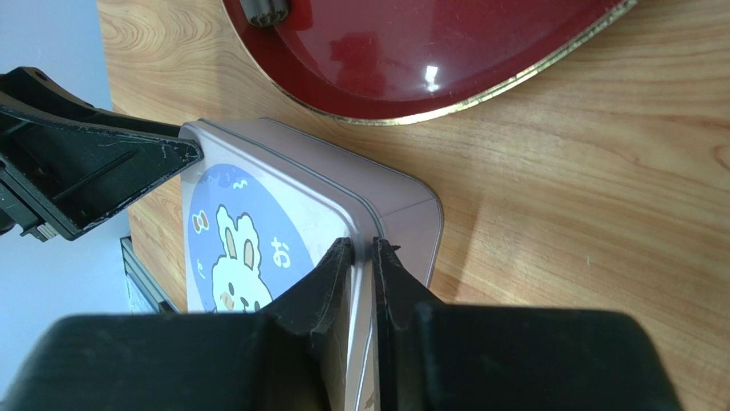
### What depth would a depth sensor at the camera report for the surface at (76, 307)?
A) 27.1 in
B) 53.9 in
A

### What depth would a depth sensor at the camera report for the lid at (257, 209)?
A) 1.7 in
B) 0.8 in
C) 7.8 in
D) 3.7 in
C

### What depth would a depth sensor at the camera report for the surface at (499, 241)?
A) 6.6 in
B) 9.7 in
A

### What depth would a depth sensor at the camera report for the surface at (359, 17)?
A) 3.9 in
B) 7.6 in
B

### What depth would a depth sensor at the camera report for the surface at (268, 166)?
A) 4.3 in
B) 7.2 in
B

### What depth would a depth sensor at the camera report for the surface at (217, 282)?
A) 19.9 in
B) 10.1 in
B

